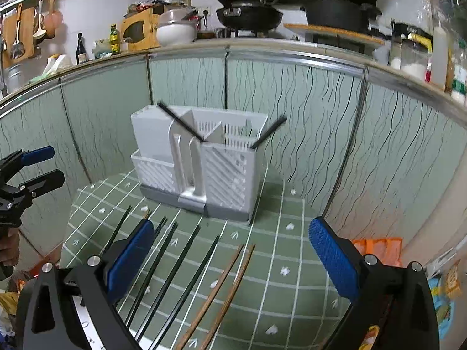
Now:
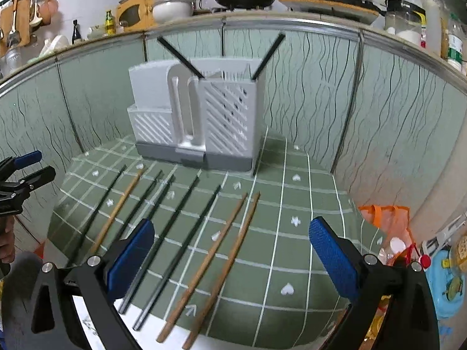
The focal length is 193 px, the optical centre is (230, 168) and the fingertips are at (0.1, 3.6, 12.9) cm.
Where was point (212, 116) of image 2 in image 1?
[212, 175]
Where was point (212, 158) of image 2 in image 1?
[212, 209]
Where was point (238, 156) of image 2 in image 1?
[236, 210]
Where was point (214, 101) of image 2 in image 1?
[215, 163]
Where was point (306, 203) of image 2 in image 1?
[296, 253]
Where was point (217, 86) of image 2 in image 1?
[218, 150]
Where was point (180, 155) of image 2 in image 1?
[183, 204]
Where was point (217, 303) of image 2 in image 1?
[214, 339]
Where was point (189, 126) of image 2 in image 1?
[190, 180]
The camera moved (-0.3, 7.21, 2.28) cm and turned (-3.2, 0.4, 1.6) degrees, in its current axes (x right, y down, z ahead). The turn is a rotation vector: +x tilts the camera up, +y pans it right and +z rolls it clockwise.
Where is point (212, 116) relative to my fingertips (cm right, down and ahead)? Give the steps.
Same point in image 1: (212, 175)
Lens distortion: small
Corrected for the turn = (212, 175) rotated by (3.2, -0.4, -1.6) degrees = (211, 165)
Shift in y = 165 - 116 = 49 px
Pixels from centre = 165 - 168 = -3 px
Depth = (focal length * move down - pixels from centre * move ahead) / shift = (193 * 7.21 - (-3) * 2.28) / 49 = (1391.53 - (-6.84)) / 49 = 1398.37 / 49 = 28.5 cm
Right of the camera ~ -2.8 cm
Down from the camera ~ -7.9 cm
Offset = (right, down, depth) - fingertips = (-2.8, -7.9, 28.5) - (0.1, 3.6, 12.9) = (-2.9, -11.5, 15.6) cm
Between the fingers? no
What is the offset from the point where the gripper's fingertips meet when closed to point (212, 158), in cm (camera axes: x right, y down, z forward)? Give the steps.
Same point in image 1: (212, 209)
Lens distortion: small
Corrected for the turn = (212, 209) rotated by (3.2, -0.4, -1.6) degrees = (212, 198)
Shift in y = 198 - 158 = 40 px
Pixels from centre = 198 - 168 = 30 px
Depth = (focal length * move down - pixels from centre * move ahead) / shift = (193 * 7.21 - 30 * 2.28) / 40 = (1391.53 - 68.4) / 40 = 1323.13 / 40 = 33.1 cm
Right of the camera = (x - centre x) * depth / focal length = (212 - 230) * 33.1 / 193 = -3.1 cm
Down from the camera = (y - centre y) * depth / focal length = (158 - 168) * 33.1 / 193 = -1.7 cm
Offset = (right, down, depth) - fingertips = (-3.1, -1.7, 33.1) - (0.1, 3.6, 12.9) = (-3.2, -5.3, 20.2) cm
Between the fingers? no
